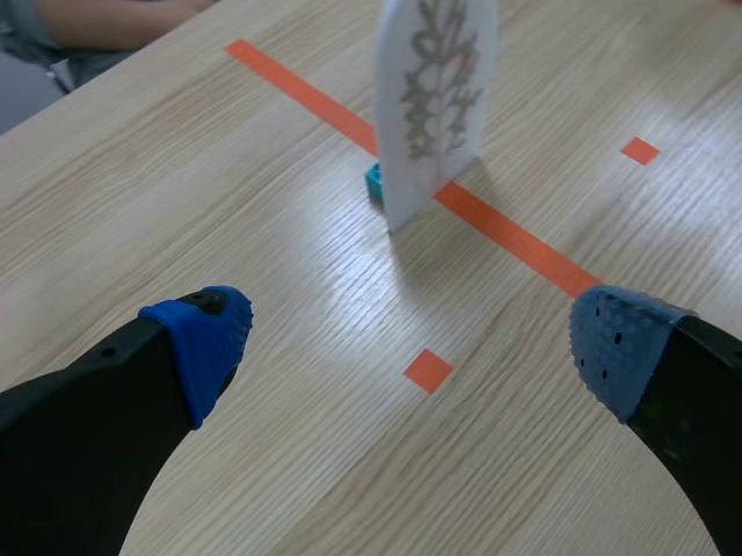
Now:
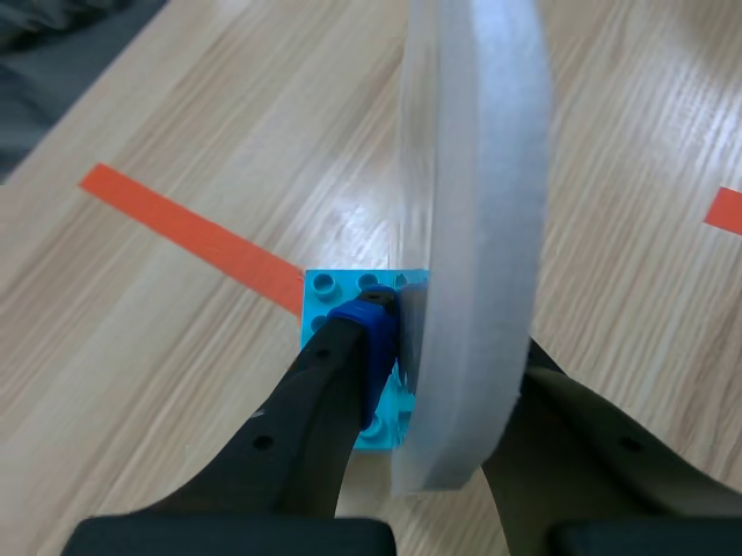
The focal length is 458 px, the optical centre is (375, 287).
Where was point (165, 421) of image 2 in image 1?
[267, 191]
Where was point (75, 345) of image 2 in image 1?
[209, 141]
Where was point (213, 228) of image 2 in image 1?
[319, 94]
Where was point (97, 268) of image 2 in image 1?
[231, 100]
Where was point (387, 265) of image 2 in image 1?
hidden
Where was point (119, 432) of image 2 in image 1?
[234, 192]
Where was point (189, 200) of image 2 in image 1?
[305, 75]
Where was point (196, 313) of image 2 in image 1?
[299, 138]
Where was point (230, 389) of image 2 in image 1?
[314, 182]
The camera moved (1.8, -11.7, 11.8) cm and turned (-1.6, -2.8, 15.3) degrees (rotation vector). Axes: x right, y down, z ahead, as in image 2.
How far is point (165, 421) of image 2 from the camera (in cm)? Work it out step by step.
Match in image 1: (267, 191)
Lens distortion: small
With the camera's turn undone = (267, 191) rotated by (1.6, 2.8, -15.3) degrees = (267, 208)
Parallax in y = 208 − 421 = -213 px
Pixels from centre = 208 − 287 = -79 px
Depth = (focal length × move down − pixels from centre × move ahead) / parallax = (458 × (-11.7) − (-79) × 11.8) / (-213) = (-5358.6 − (-932.2)) / (-213) = -4426.4 / (-213) = 20.8 cm
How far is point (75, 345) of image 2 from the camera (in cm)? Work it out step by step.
Match in image 1: (209, 141)
Lens distortion: small
With the camera's turn undone = (209, 141) rotated by (1.6, 2.8, -15.3) degrees = (199, 175)
Parallax in y = 175 − 345 = -170 px
Pixels from centre = 175 − 287 = -112 px
Depth = (focal length × move down − pixels from centre × move ahead) / parallax = (458 × (-11.7) − (-112) × 11.8) / (-170) = (-5358.6 − (-1321.6)) / (-170) = -4037 / (-170) = 23.7 cm
